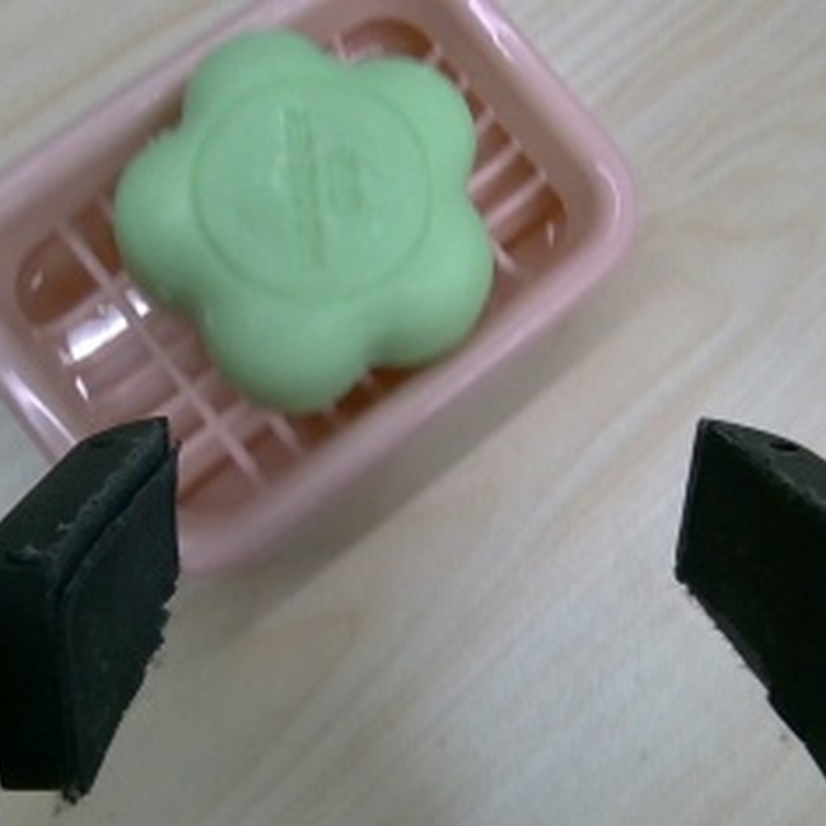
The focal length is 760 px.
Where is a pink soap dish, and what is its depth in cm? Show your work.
Position in the image: (92, 362)
Opposite edges: (35, 440), (533, 49)
Apparent span = sqrt((533 - 35)^2 + (440 - 49)^2) = 633 px
Real span: about 12.3 cm
Depth = focal length * real span / apparent span = 760 * 12.3 / 633 = 14.8 cm
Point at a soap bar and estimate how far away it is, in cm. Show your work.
Position in the image: (306, 236)
Opposite edges: (194, 75), (445, 347)
Apparent span = sqrt((445 - 194)^2 + (347 - 75)^2) = 370 px
Real span: about 6.4 cm
Depth = focal length * real span / apparent span = 760 * 6.4 / 370 = 13.1 cm
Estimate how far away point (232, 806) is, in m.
0.158
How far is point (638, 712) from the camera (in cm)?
16.8
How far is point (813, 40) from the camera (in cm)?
19.4
